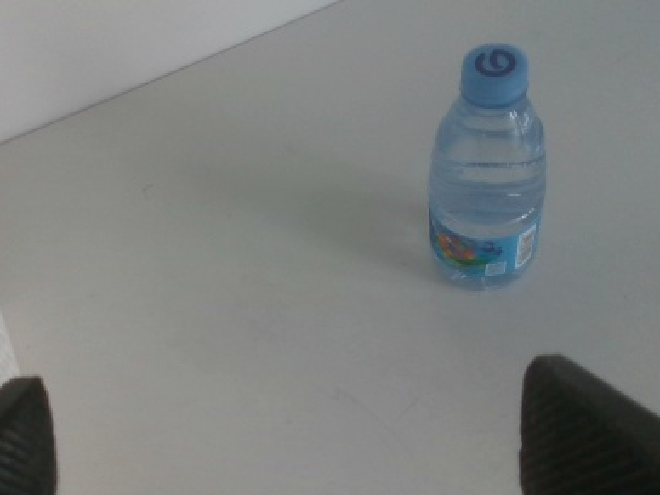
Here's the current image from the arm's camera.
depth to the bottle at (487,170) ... 40cm
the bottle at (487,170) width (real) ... 6cm
